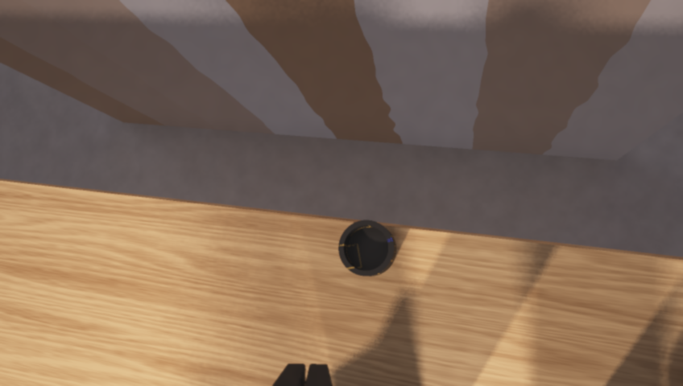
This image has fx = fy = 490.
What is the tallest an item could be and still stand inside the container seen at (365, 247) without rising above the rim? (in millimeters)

13

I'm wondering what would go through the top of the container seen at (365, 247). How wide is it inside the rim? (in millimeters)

30

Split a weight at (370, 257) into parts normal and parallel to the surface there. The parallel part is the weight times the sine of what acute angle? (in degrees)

0

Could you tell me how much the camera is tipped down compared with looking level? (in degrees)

74

